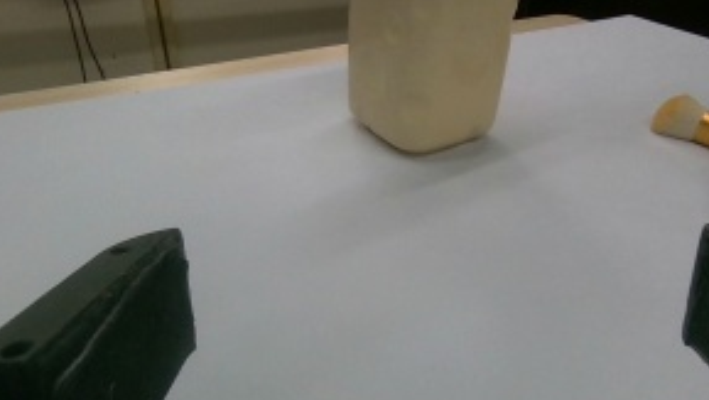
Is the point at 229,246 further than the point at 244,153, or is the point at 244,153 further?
the point at 244,153

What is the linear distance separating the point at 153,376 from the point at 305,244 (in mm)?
180

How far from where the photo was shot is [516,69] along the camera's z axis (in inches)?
18.81

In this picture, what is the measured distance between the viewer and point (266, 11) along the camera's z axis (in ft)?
5.129

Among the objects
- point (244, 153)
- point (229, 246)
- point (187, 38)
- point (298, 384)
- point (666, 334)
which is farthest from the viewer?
point (187, 38)

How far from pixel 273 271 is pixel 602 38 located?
1.646ft

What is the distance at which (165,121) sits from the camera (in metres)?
0.365

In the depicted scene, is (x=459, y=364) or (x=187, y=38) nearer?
(x=459, y=364)

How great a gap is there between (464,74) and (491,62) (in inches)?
0.84

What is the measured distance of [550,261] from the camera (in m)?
0.250

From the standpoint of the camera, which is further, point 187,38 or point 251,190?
point 187,38

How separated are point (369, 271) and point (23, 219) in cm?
17.3

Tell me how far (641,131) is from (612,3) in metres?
1.085

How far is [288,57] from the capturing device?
21.20 inches

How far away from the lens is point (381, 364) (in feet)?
0.644

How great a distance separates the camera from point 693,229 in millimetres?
275

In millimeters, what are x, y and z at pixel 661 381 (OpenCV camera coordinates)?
(115, 68, 191)

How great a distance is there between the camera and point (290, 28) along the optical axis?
163.1 cm

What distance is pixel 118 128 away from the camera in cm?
35.5

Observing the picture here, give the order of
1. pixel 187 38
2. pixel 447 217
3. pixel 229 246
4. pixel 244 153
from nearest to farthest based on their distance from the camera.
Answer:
pixel 229 246 < pixel 447 217 < pixel 244 153 < pixel 187 38

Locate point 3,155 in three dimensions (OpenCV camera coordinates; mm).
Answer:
(-204, -26, 320)

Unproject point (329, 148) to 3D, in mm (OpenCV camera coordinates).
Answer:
(-15, -33, 340)

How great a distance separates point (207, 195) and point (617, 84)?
363 millimetres
